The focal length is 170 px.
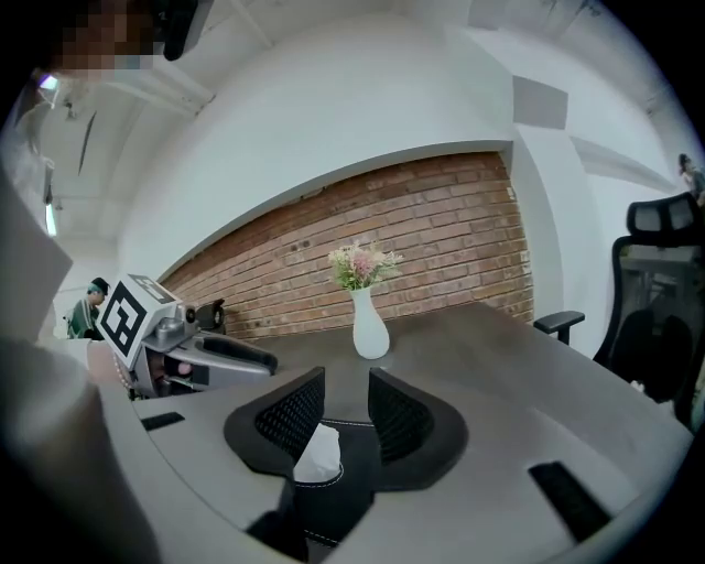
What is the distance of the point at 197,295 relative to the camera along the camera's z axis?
3.455ft

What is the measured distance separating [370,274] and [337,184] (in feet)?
1.832

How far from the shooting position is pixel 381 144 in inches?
20.81

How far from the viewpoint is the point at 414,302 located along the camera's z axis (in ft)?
2.333

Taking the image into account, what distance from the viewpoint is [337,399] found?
1.039 feet

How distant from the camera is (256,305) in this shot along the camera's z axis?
910 millimetres

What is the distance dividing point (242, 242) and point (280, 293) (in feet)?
1.304

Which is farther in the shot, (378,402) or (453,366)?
(453,366)

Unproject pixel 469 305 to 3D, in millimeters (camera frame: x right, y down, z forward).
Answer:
(511, 77, 614)

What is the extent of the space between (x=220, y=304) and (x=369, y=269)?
918 mm

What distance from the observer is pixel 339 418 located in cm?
26.3

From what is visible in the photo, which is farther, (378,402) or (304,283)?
(304,283)

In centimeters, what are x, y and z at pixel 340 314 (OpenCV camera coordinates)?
(-4.1, 13.0, 79.5)

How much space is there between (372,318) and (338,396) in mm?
213

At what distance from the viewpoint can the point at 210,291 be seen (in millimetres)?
1001

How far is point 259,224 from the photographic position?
0.833m

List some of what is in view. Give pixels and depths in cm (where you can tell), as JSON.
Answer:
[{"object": "brick wall", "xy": [418, 242], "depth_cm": 67.7}, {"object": "box", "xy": [331, 500]}, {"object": "tissue", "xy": [320, 455]}]
